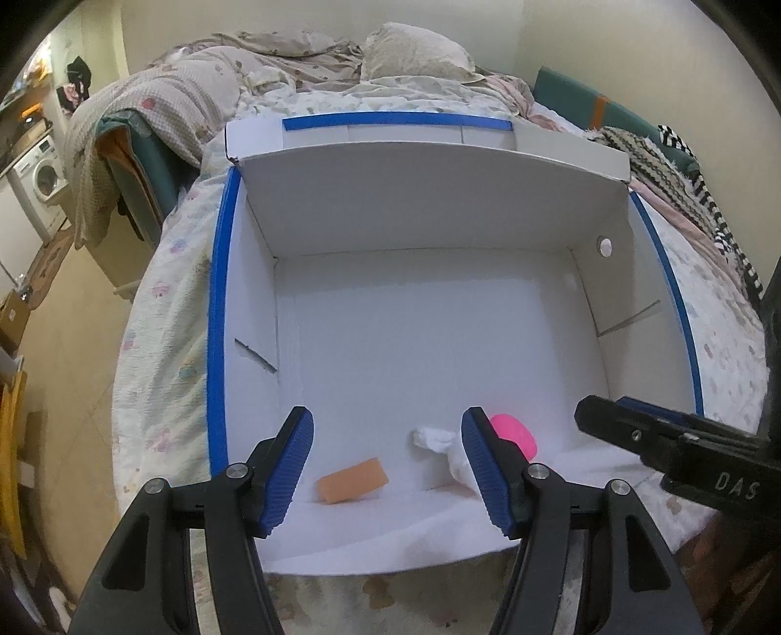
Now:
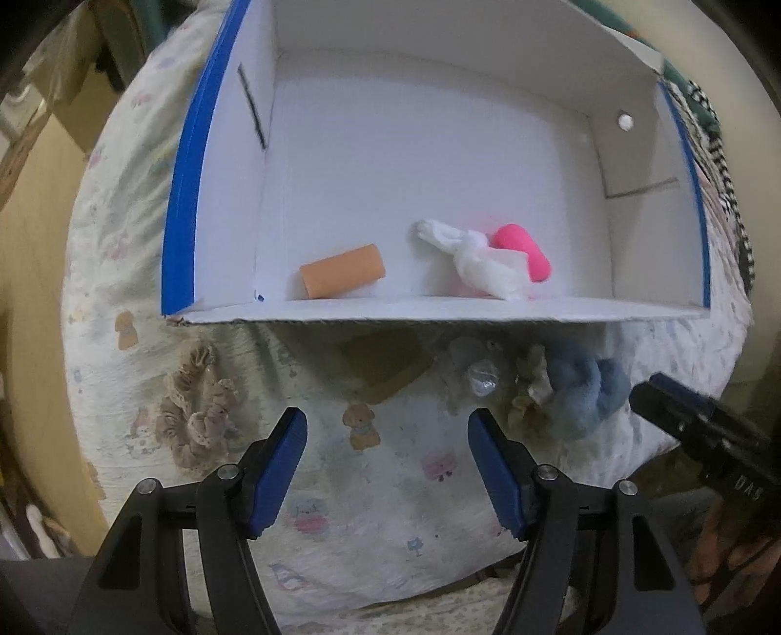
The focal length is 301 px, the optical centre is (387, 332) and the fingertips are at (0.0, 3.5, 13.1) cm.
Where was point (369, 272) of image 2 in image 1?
[374, 481]
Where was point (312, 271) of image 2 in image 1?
[328, 482]
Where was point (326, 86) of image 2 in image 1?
[321, 297]
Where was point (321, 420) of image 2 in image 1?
[344, 594]
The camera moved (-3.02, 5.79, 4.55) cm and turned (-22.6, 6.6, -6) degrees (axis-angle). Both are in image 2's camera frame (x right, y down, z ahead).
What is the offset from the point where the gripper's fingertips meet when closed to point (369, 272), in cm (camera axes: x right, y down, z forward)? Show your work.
Match in image 1: (374, 481)
Lens distortion: too large to triangulate
Estimated depth ≈ 18.0 cm
Right of the camera = (x - centre x) × depth / focal length = (369 - 387) × 18.0 / 301 = -1.1 cm
Down from the camera = (y - centre y) × depth / focal length = (272 - 332) × 18.0 / 301 = -3.6 cm
Offset = (right, down, depth) - fingertips = (-1.1, -3.6, 18.0) - (0.0, 3.5, 13.1) = (-1.1, -7.1, 4.9) cm
Between the fingers? no
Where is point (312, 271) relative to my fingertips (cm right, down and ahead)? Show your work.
Match in image 1: (328, 482)
Lens distortion: too large to triangulate
Estimated depth ≈ 17.4 cm
Right of the camera ≈ -4.5 cm
Down from the camera ≈ -3.6 cm
Offset = (right, down, depth) - fingertips = (-4.5, -3.6, 17.4) - (0.0, 3.5, 13.1) = (-4.5, -7.1, 4.3) cm
Between the fingers? no
